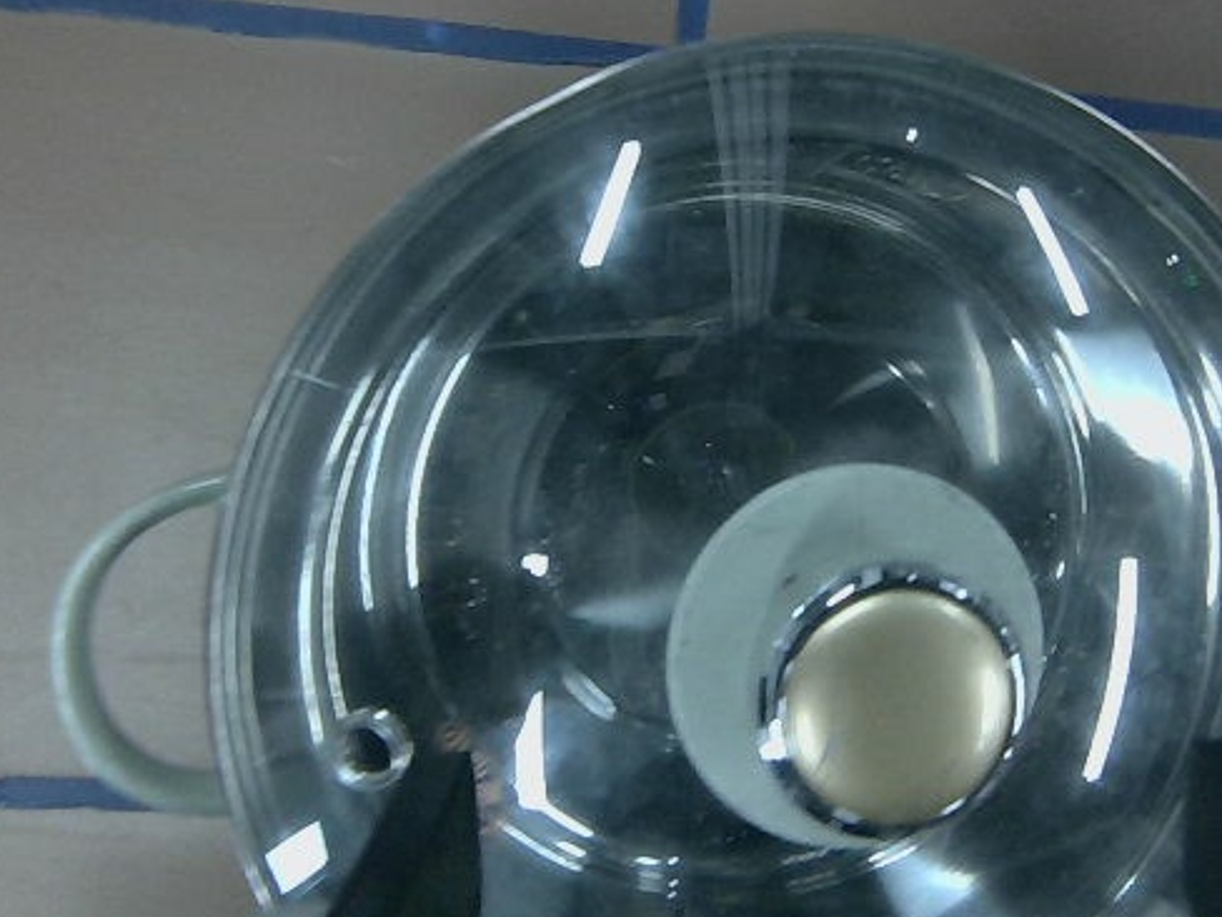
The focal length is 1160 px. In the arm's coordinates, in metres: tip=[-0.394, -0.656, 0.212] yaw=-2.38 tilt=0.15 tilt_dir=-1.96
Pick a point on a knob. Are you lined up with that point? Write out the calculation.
Knob: pixel (900, 692)
Going straight down, the gripper lands at: (790, 713)
Offset right in the picture ≈ 0.018 m
Offset up in the picture ≈ 0.003 m
Picture right, in the arm's axes = (cos(yaw), sin(yaw)) = (cos(-2.38), sin(-2.38)) = (-0.724, -0.690)
Picture up, in the arm's axes = (-sin(yaw), cos(yaw)) = (0.690, -0.724)
Move = offset right × picture right + offset up × picture up = 0.018 × (-0.724, -0.690) + 0.003 × (0.690, -0.724) = (-0.011, -0.015) m
Target = tip + move = (-0.394, -0.656) + (-0.011, -0.015) = (-0.405, -0.671) m
Length of the move = √((-0.011)² + (-0.015)²) = 0.019 m
Lined up (within 0.02 m)? 0.019 < 0.02, so yes
